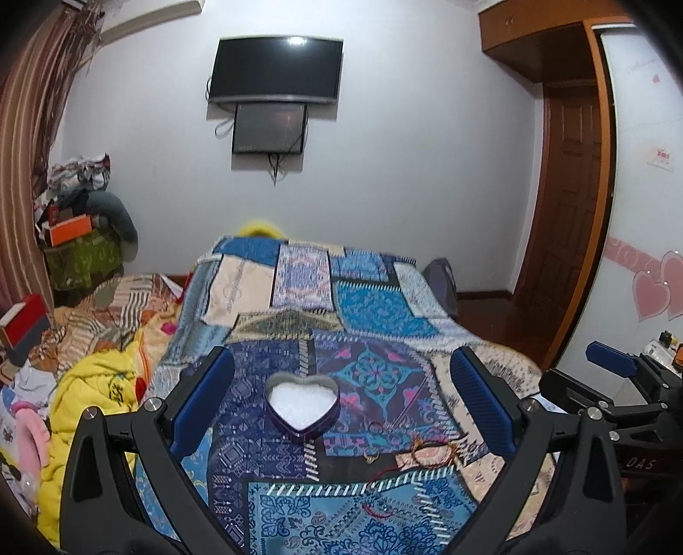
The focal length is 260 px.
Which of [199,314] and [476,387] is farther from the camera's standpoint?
[199,314]

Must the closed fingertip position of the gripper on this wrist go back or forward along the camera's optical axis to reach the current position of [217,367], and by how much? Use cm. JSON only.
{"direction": "back", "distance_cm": 3.5}

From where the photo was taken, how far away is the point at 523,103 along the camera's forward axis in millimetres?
1426

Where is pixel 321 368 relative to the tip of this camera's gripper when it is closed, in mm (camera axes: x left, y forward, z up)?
(32, 255, -108)

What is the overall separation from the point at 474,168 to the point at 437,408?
1.754 metres

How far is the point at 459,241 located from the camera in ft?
5.877

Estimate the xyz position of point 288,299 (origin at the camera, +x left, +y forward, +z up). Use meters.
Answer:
(0.145, 0.690, -0.063)

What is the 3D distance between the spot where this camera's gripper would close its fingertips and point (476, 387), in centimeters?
6.9

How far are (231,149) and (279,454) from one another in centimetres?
149.9

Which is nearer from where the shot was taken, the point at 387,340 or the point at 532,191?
the point at 387,340

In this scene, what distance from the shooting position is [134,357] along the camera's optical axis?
15.48 inches

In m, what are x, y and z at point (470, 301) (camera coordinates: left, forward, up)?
(-1.053, 1.973, -0.212)

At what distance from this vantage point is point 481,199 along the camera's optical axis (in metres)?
1.687

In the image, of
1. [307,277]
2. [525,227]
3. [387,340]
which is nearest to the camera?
[387,340]

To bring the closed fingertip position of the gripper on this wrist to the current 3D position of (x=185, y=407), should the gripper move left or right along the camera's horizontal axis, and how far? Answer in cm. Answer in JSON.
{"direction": "left", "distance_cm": 5.3}

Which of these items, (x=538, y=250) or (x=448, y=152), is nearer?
(x=448, y=152)

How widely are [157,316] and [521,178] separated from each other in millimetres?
2438

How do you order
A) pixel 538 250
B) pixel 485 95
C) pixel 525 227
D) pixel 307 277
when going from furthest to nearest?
pixel 525 227 > pixel 538 250 > pixel 485 95 > pixel 307 277

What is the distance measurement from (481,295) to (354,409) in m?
2.055

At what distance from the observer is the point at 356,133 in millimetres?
1379

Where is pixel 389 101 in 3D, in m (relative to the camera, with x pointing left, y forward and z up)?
(-0.282, 1.325, 1.058)

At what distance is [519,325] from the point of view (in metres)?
1.684

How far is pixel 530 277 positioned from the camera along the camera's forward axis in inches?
69.61

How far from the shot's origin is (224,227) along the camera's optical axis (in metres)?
1.449

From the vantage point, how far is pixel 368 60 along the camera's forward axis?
1192mm

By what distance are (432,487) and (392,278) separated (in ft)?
2.271

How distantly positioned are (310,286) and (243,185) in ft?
3.149
